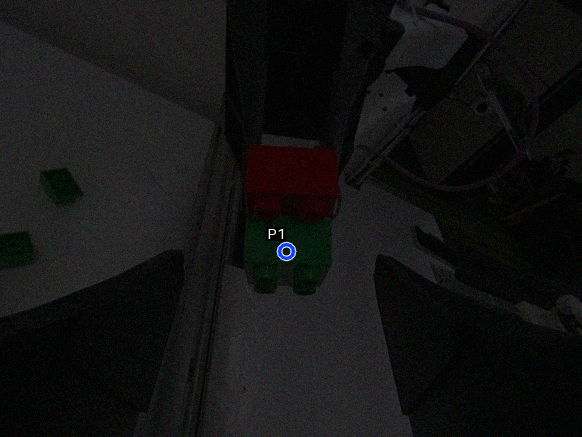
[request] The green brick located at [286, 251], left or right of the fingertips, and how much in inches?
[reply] 0.2 inches to the right
